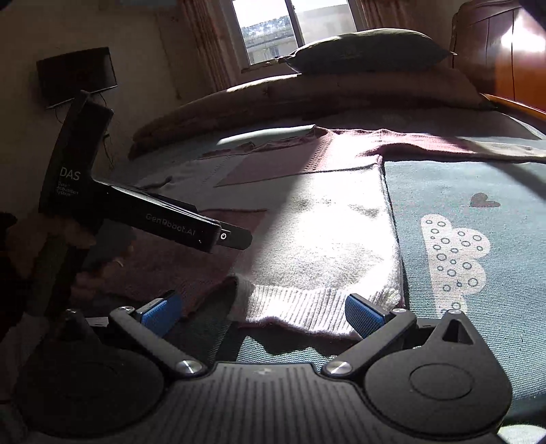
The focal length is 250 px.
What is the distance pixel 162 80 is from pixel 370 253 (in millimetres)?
2910

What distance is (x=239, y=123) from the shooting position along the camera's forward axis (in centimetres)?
113.8

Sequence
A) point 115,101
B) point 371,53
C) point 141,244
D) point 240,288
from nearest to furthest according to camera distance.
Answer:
point 240,288, point 141,244, point 371,53, point 115,101

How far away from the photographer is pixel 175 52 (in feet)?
7.426

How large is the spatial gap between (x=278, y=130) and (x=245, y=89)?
1.523ft

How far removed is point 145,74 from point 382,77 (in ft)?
7.606

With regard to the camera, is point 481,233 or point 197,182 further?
point 197,182

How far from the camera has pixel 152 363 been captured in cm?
5.5

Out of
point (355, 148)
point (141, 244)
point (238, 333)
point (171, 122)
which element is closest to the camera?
point (238, 333)

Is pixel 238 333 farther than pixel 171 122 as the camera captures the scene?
No

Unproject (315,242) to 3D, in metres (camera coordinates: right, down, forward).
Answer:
(0.046, 0.007, 0.234)

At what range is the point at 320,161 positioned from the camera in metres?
0.411

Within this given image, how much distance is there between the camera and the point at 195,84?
2529 mm

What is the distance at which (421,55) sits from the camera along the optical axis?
2.077 feet

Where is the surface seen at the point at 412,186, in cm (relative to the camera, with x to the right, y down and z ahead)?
(18.7, -6.0, 27.9)

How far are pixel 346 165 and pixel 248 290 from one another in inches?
10.13

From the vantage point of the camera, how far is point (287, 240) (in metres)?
0.249

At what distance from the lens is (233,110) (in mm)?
1132

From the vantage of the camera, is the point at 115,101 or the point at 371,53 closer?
the point at 371,53

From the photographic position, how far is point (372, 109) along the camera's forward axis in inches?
33.15

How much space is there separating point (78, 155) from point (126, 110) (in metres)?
2.374

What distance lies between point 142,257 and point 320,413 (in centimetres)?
30.5

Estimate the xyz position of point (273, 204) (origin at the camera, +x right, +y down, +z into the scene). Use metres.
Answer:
(0.011, -0.039, 0.323)
